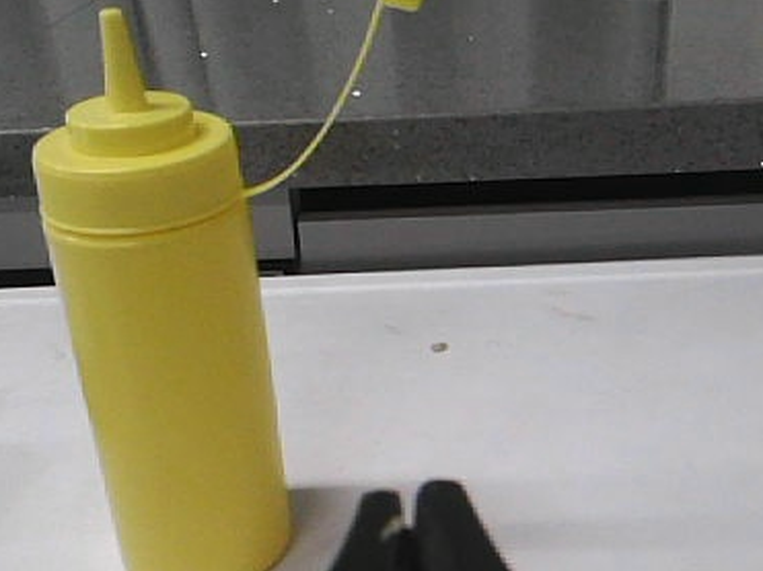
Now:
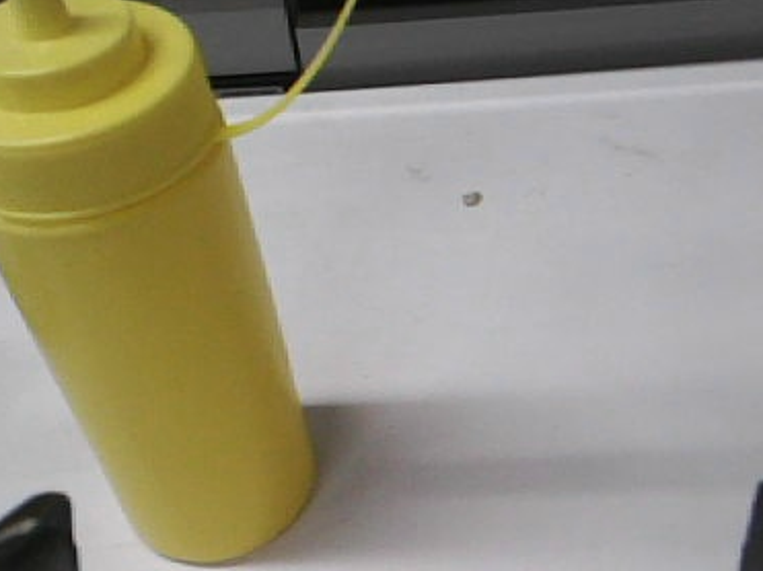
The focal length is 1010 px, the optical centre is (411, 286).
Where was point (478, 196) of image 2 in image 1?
[444, 345]
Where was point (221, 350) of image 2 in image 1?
[224, 373]
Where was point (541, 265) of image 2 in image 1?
[496, 395]
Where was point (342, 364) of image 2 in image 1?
[320, 461]
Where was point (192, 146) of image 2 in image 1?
[220, 193]
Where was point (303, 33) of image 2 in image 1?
[304, 226]
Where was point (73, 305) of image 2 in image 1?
[116, 313]
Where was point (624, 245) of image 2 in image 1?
[567, 381]
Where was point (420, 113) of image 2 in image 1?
[399, 290]
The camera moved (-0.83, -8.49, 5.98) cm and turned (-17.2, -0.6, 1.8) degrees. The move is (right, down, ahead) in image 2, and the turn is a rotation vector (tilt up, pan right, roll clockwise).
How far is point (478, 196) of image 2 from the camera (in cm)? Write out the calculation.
Match in image 1: (444, 345)
Lens distortion: small
Corrected for the turn = (444, 345) rotated by (17.2, 0.6, -1.8) degrees = (453, 36)
Parallax in y = 36 - 196 = -160 px
Pixels from centre = 36 - 286 = -250 px
Depth = (focal length × move down - pixels from centre × move ahead) / parallax = (1010 × (-8.49) - (-250) × 5.98) / (-160) = (-8574.9 - (-1495)) / (-160) = -7079.9 / (-160) = 44.2 cm
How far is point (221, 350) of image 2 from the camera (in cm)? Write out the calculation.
Match in image 1: (224, 373)
Lens distortion: small
Corrected for the turn = (224, 373) rotated by (17.2, 0.6, -1.8) degrees = (230, 72)
Parallax in y = 72 - 350 = -278 px
Pixels from centre = 72 - 286 = -214 px
Depth = (focal length × move down - pixels from centre × move ahead) / parallax = (1010 × (-8.49) - (-214) × 5.98) / (-278) = (-8574.9 - (-1279.72)) / (-278) = -7295.18 / (-278) = 26.2 cm
